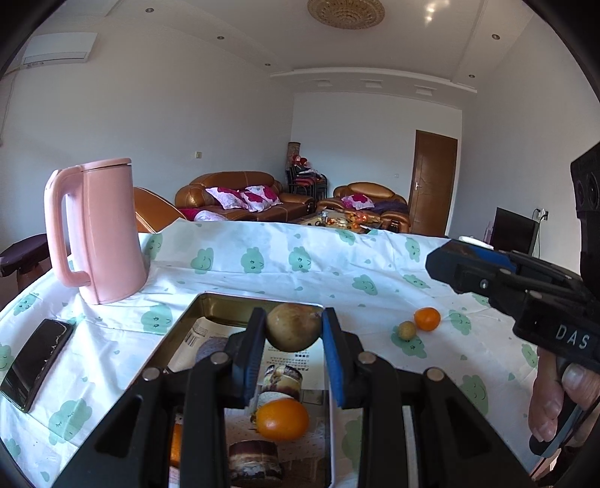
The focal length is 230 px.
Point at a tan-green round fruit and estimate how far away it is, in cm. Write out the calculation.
Pixel: (294, 326)
Endpoints: (292, 352), (295, 303)
Size in the image = √((295 − 292)² + (352 − 303)²) = 49 px
Actual size ≈ 2.4 cm
Distance from the camera = focal length × actual size / size in the image = 230 × 2.4 / 49 = 11.3 cm
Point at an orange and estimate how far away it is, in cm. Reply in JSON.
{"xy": [282, 419], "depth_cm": 13.3}
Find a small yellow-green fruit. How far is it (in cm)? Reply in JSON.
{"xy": [407, 329], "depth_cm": 25.7}
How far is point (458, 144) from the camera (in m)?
3.178
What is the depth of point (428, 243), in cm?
52.3
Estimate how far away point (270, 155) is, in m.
4.046
